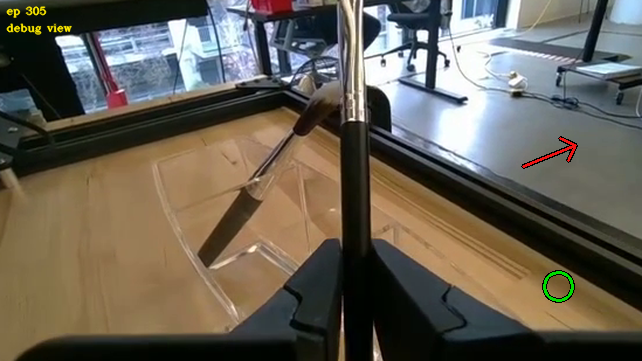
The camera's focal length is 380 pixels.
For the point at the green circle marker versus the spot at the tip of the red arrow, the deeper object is the spot at the tip of the red arrow.
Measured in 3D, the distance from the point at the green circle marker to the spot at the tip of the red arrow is 233 cm.
